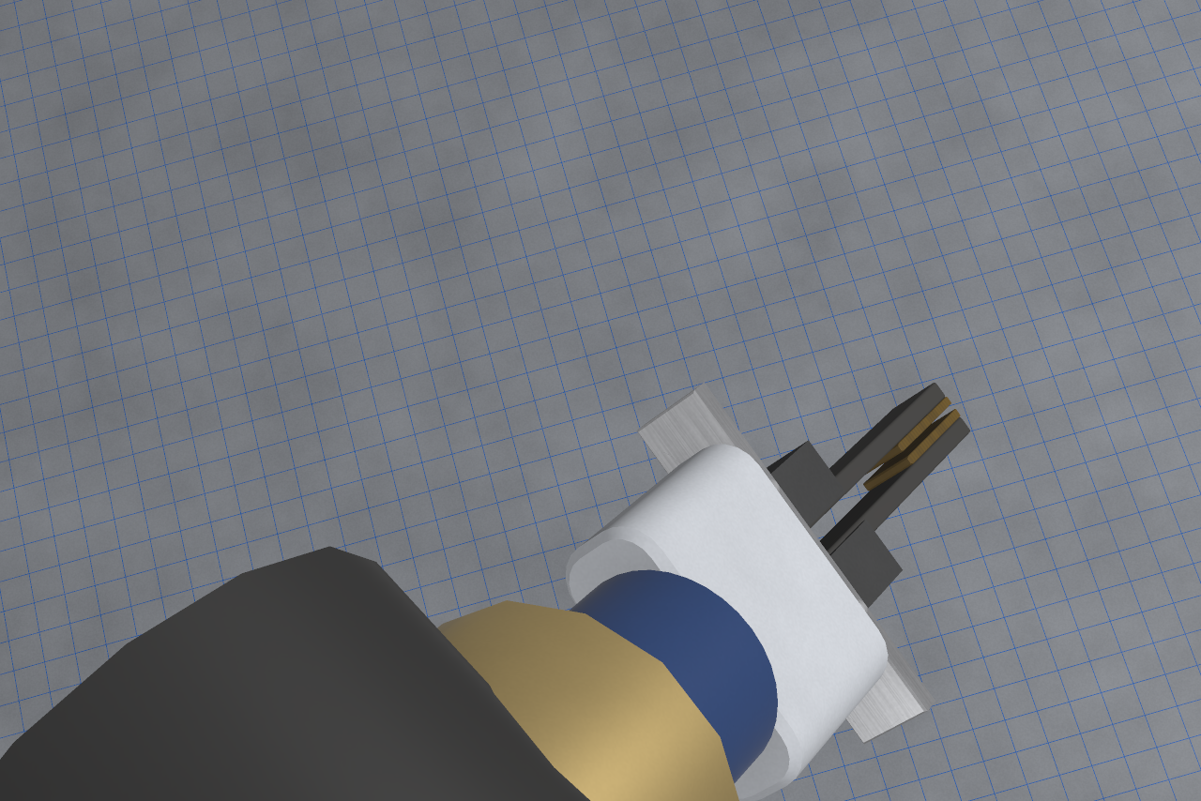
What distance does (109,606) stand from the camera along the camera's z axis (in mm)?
952

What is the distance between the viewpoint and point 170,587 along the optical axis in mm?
953

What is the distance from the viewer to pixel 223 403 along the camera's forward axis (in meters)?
0.982

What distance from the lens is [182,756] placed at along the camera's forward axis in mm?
326

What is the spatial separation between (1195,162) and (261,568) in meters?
0.727

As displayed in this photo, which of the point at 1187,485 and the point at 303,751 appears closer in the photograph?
the point at 303,751

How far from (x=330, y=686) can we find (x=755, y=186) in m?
0.686

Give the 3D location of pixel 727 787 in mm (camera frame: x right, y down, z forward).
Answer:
(23, 71, 393)

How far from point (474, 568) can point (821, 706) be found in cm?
49.7

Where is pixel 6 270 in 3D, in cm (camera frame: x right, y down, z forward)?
(-28.1, -6.1, 101.5)

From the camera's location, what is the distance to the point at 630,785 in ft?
1.219

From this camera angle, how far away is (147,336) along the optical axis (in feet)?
3.271

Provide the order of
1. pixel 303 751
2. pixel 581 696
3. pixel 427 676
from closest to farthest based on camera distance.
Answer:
pixel 303 751 < pixel 427 676 < pixel 581 696

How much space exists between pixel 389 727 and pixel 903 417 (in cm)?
24.4

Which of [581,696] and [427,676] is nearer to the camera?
[427,676]

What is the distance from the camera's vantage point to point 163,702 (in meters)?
0.329

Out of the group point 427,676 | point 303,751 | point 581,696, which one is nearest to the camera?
point 303,751

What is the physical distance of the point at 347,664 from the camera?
342 mm

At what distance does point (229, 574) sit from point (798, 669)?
21.10 inches

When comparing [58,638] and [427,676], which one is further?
[58,638]

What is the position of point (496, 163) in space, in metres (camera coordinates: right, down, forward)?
(-0.049, -0.112, 1.013)

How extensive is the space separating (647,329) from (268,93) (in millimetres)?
224

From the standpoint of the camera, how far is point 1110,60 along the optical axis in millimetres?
1005
